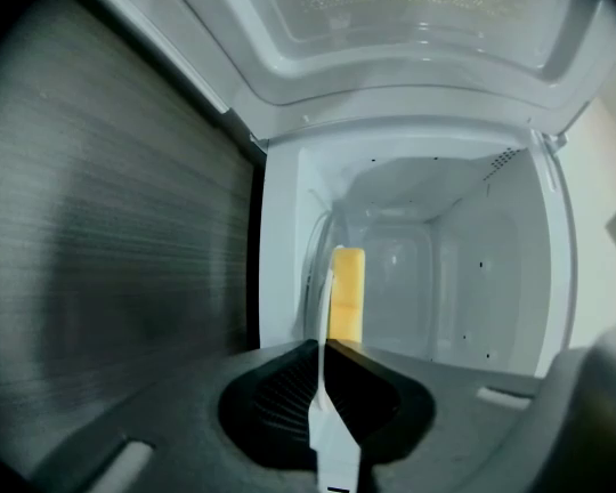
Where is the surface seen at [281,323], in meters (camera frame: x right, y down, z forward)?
(-0.020, 0.055, 0.115)

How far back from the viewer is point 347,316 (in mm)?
112

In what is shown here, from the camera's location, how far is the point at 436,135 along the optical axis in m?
0.087

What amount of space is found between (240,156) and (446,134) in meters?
0.157

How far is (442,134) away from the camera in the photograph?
0.085 m

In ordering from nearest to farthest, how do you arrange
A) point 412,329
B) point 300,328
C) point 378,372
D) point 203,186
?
1. point 378,372
2. point 203,186
3. point 300,328
4. point 412,329

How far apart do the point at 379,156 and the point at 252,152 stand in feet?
0.342

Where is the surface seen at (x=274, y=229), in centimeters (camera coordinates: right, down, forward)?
(-2.4, -1.2, 12.3)

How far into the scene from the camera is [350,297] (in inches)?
4.55

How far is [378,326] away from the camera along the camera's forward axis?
317 mm

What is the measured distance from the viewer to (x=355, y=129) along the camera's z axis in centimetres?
10.2

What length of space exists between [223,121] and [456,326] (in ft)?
1.264

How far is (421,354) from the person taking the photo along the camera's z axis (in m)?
0.280

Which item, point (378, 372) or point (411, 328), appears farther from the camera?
point (411, 328)

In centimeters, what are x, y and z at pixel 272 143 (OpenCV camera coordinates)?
(-2.9, -8.0, 12.3)

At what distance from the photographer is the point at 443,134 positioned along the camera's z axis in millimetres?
85

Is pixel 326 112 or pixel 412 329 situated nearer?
pixel 326 112

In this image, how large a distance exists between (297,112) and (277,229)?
3.13 inches

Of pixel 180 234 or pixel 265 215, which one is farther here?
pixel 265 215

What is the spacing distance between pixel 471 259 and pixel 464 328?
0.347 ft

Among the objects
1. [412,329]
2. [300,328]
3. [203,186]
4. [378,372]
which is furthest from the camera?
[412,329]

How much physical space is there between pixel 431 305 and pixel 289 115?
0.380 m

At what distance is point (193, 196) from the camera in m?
0.099
